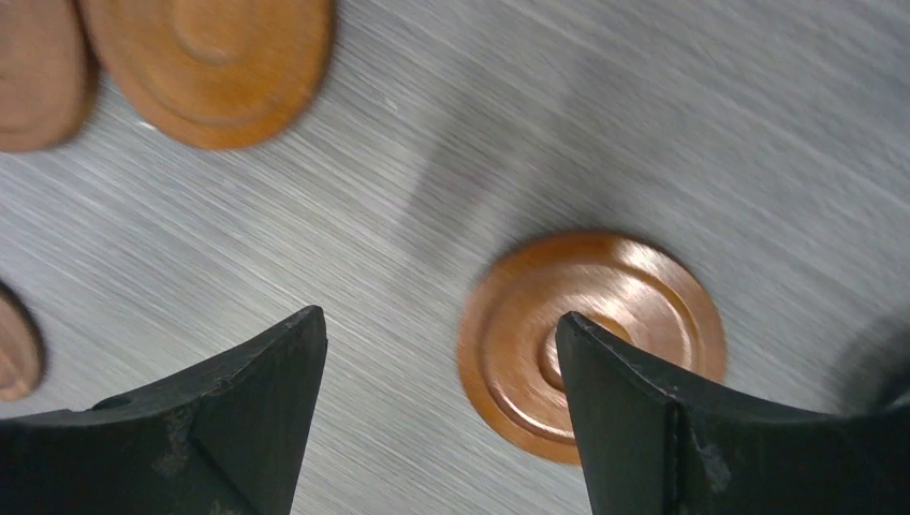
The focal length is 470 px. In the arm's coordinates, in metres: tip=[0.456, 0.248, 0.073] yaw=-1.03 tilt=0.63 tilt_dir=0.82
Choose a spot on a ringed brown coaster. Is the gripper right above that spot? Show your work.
Ringed brown coaster: at (216, 63)
Going straight down, the gripper lands at: (467, 269)
Error right in the image ≈ -0.105 m
Error up in the image ≈ 0.086 m
Image right, in the arm's axes = (cos(yaw), sin(yaw)) = (cos(-1.03), sin(-1.03)) = (0.515, -0.857)
Image up, in the arm's axes = (-sin(yaw), cos(yaw)) = (0.857, 0.515)
Move = error right × image right + error up × image up = -0.105 × (0.515, -0.857) + 0.086 × (0.857, 0.515) = (0.020, 0.134) m
Goal = tip + move = (0.456, 0.248) + (0.020, 0.134) = (0.476, 0.382) m
Length of the move = √(0.020² + 0.134²) = 0.135 m
Lined up (within 0.02 m)? 0.135 ≥ 0.02, so no
